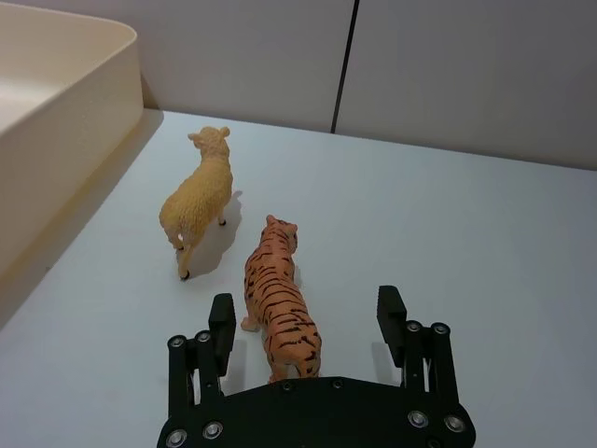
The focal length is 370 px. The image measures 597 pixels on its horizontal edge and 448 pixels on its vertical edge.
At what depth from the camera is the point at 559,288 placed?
26.9 cm

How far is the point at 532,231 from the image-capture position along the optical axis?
316mm

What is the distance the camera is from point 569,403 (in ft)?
0.663

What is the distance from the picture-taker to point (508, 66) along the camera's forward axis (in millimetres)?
339

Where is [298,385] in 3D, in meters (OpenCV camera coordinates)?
(0.001, 0.050, 0.114)

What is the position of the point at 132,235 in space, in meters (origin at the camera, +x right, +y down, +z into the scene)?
(-0.115, 0.008, 0.256)

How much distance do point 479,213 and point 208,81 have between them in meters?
0.295

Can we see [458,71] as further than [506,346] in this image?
Yes

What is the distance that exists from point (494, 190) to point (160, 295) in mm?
314

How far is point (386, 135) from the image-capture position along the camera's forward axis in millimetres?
404

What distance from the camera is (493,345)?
0.737 feet

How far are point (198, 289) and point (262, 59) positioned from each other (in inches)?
9.56

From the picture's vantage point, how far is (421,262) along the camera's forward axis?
0.274m

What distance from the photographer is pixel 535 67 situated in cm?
33.7

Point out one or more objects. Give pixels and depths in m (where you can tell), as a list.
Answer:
- box wall [55, 103]: 0.218 m
- sheep [201, 196]: 0.216 m
- tiger [281, 308]

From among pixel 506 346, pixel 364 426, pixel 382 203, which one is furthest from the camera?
pixel 382 203

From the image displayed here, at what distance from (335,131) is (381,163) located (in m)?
0.072

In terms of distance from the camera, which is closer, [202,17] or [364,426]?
[364,426]
